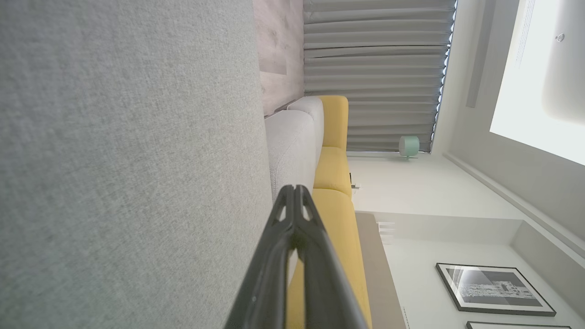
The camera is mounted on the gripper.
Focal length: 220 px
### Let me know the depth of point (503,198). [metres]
2.14 m

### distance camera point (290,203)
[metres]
0.09 m

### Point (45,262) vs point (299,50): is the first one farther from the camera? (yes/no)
no

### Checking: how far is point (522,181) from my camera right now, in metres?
2.10 m

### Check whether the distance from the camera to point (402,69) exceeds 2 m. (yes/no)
yes

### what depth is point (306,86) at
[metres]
3.45 m

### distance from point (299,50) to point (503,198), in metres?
2.78 m

